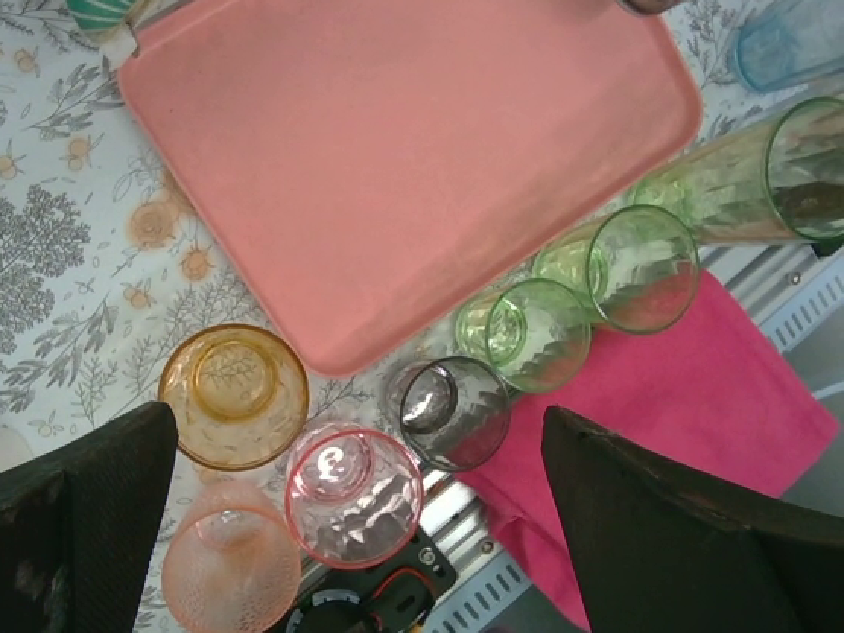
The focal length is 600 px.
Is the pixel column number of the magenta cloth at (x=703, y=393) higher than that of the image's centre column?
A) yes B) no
A
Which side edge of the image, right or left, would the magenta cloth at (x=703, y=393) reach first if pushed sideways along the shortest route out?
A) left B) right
B
